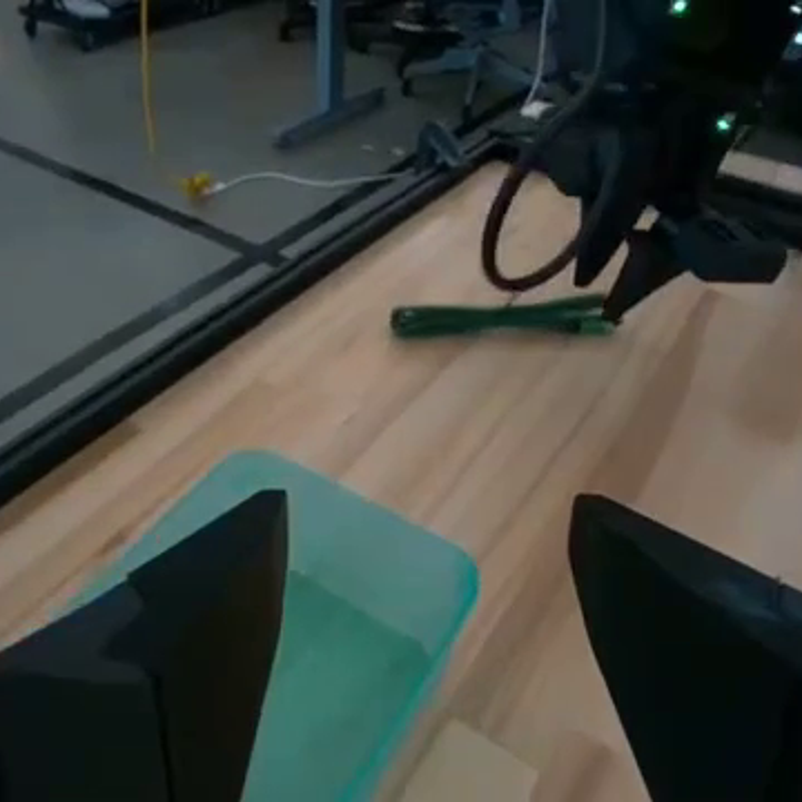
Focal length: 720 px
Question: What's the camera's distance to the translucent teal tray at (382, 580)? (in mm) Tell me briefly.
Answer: The camera is 334 mm from the translucent teal tray.

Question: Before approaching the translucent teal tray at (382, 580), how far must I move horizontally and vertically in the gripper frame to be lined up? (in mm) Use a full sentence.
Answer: The gripper should go 8 mm to the left and 133 mm down.

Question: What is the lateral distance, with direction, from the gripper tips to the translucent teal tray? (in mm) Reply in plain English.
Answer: Roughly 8 mm to the left for the translucent teal tray.

